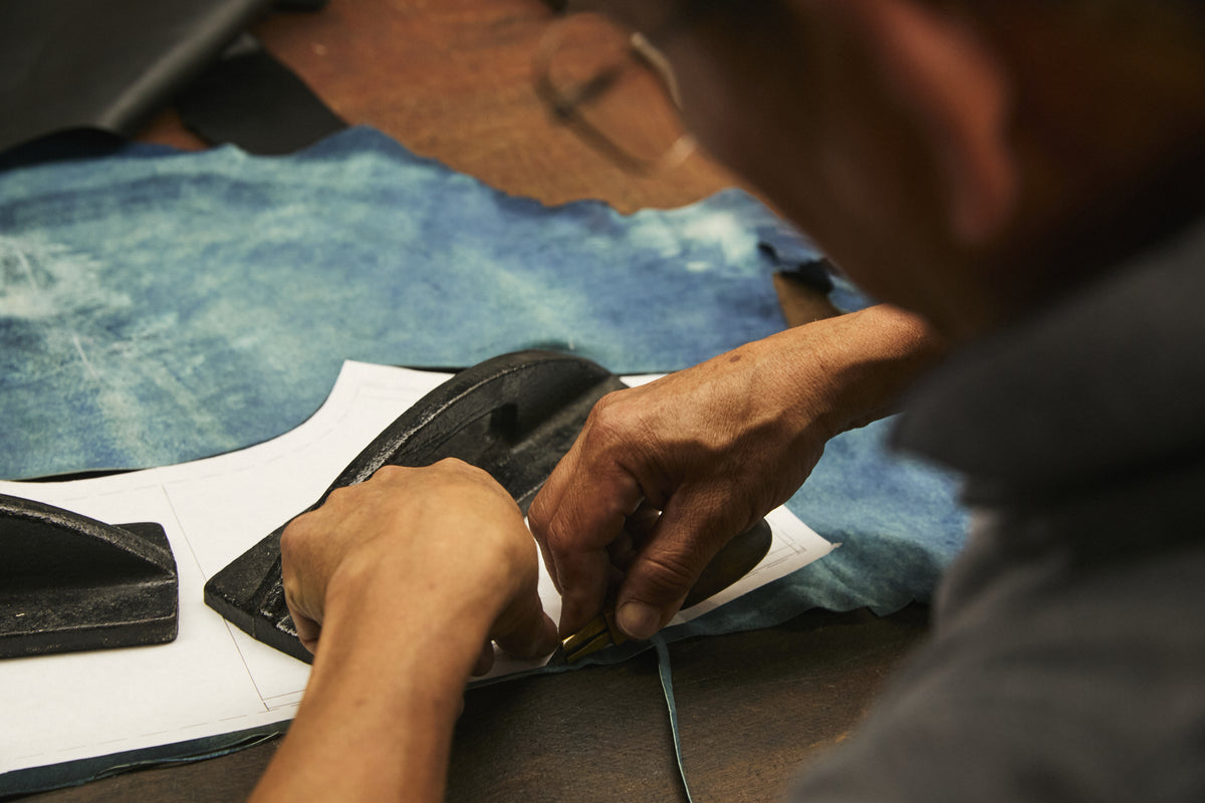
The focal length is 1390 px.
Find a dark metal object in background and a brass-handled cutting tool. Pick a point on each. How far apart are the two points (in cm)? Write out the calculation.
Dark metal object in background: at (436, 428), depth ≈ 57.4 cm
Brass-handled cutting tool: at (701, 591), depth ≈ 56.3 cm
Offset across the image ≈ 12.8 cm
Depth offset = 57.4 - 56.3 = 1.1 cm
Straight-line distance = sqrt(offset across the image^2 + depth offset^2) = sqrt(12.8^2 + 1.1^2) = 12.8 cm
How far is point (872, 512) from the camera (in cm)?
64.7
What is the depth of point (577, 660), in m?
0.538
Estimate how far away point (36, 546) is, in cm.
52.3
